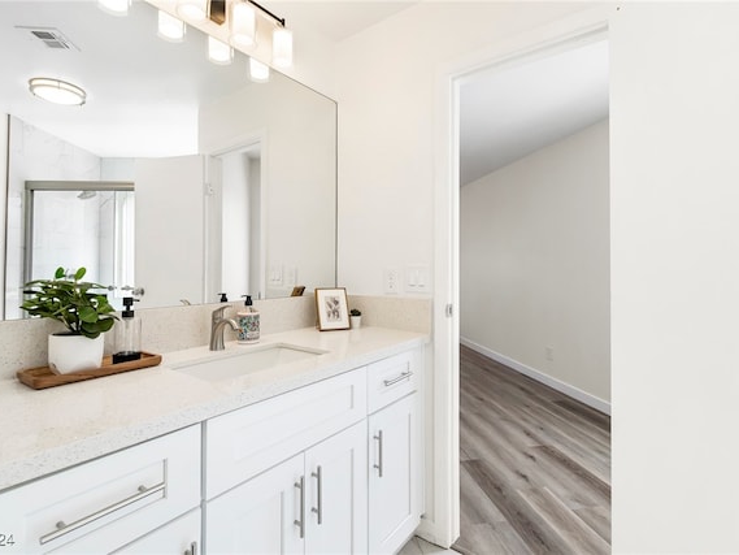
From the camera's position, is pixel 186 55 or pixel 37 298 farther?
pixel 186 55

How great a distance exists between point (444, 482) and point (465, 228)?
4421 mm

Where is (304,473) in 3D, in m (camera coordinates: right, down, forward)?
(-0.18, 0.53, 1.01)

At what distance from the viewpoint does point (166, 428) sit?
70 cm

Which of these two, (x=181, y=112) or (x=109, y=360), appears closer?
(x=109, y=360)

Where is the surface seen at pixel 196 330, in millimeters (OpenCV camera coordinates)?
(-625, 192, 1345)

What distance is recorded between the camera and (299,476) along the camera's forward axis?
3.28 feet

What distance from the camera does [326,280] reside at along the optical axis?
1921 millimetres

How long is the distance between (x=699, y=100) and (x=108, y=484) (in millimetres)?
1014

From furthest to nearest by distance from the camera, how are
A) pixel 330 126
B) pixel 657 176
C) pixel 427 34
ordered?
pixel 330 126
pixel 427 34
pixel 657 176

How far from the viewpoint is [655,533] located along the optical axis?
533 millimetres

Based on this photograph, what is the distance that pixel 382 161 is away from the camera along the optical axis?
70.6 inches

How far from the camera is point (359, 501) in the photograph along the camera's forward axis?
1207 millimetres

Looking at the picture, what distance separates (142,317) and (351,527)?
3.07 feet

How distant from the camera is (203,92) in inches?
55.6

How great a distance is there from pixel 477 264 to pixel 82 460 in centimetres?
511

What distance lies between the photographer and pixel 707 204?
0.43 metres

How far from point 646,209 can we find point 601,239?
10.1ft

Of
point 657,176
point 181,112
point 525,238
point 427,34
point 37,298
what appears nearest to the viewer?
point 657,176

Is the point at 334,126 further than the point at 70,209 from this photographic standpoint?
Yes

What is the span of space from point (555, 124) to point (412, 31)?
202 centimetres

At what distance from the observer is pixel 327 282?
193 centimetres

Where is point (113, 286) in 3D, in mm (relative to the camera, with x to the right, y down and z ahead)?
(-788, 28, 1136)
